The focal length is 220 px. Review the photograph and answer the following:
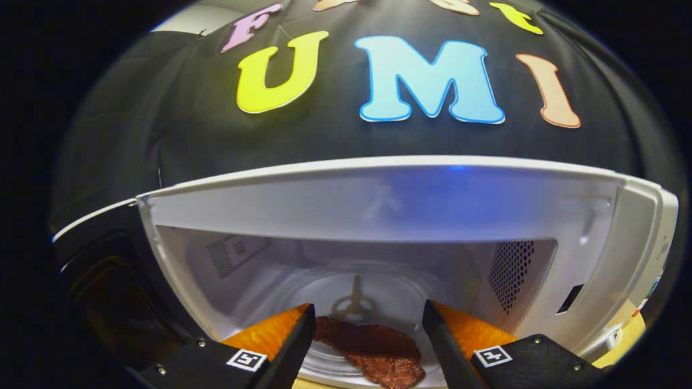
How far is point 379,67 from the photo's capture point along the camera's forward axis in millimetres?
436

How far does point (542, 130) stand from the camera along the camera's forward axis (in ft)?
1.104

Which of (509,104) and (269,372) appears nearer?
(269,372)

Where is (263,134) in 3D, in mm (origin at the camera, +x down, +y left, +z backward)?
(-186, 220, -530)

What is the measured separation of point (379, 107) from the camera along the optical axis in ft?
1.470

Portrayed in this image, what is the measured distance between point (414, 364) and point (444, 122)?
48.0 centimetres

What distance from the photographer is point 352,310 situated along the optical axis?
8.38 inches

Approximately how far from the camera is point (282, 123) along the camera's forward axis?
0.513m

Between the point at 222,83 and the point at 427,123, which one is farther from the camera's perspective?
the point at 222,83

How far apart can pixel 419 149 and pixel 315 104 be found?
0.275 meters

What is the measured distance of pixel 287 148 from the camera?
51.5 cm

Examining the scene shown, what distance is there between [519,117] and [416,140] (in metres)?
0.270

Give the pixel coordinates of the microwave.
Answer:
(403,206)

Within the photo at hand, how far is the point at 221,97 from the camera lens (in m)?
0.564

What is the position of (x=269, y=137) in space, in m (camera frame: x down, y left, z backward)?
(-0.172, 0.198, -0.525)

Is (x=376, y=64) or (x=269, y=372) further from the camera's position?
(x=376, y=64)

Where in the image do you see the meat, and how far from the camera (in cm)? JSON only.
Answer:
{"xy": [374, 354], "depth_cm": 13.8}

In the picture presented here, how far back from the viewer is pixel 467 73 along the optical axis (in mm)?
381
